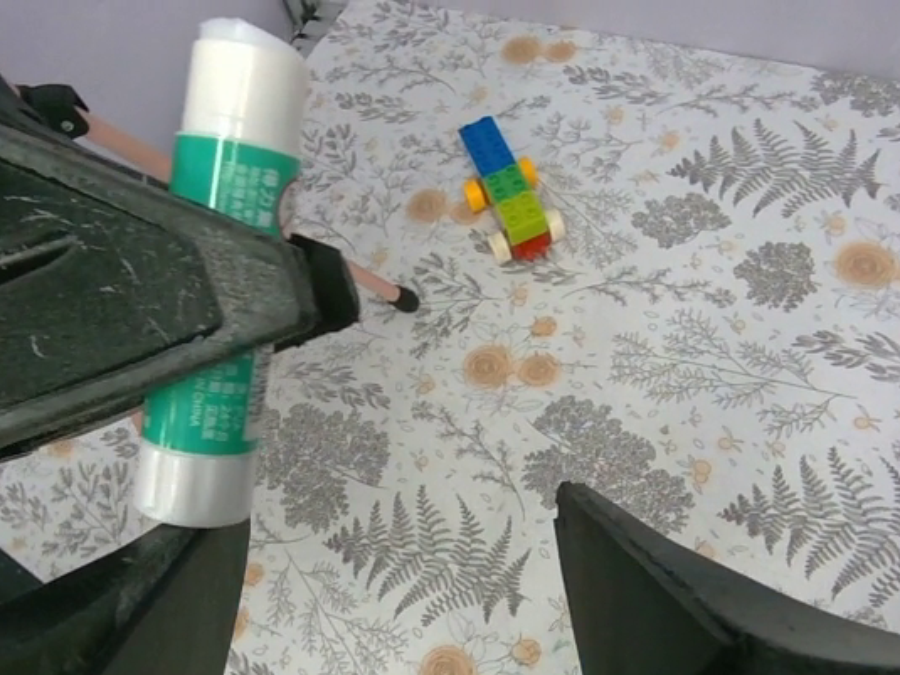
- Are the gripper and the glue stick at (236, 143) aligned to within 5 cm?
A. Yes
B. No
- B. No
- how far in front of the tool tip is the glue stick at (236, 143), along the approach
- 1.6 cm
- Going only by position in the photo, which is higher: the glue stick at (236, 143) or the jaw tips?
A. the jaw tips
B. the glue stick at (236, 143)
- B. the glue stick at (236, 143)
